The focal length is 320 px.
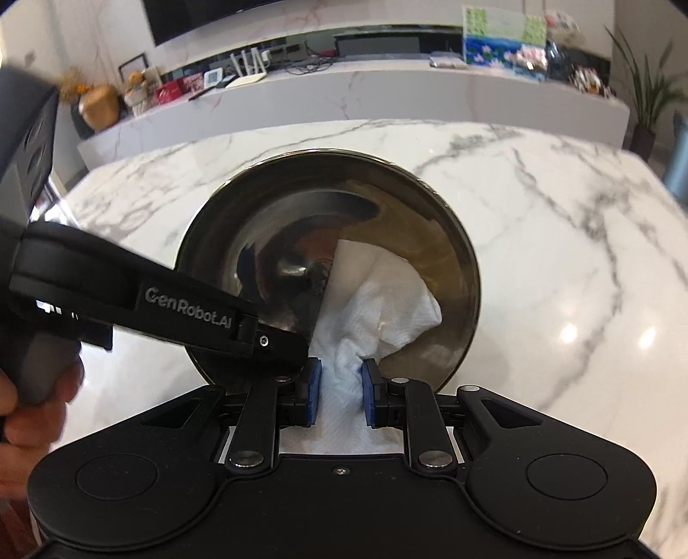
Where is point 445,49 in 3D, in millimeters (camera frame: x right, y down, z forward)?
(499, -1160, 1177)

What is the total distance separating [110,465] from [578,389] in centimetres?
22.0

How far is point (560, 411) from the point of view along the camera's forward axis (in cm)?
14.6

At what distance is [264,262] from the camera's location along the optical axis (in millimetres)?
129

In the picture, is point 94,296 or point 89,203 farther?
point 89,203

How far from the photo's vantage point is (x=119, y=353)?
21.7cm

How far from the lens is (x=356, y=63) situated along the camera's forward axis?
122.1 cm

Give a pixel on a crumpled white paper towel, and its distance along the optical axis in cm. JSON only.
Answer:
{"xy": [387, 301], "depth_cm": 12.5}

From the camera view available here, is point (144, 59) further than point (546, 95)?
Yes

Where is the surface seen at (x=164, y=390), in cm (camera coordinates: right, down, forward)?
(-12.3, 7.0, 19.1)

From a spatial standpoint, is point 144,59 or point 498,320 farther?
point 144,59

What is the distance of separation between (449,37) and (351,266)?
1.627 meters

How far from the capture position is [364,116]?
1.268 m

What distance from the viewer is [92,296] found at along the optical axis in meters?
0.060

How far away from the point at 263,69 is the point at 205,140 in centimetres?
119.3

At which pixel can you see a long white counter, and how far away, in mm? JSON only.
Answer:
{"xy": [344, 99], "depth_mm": 1227}

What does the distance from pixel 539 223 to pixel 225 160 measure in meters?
0.403

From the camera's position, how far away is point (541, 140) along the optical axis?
0.354 meters

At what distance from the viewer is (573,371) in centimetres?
15.9
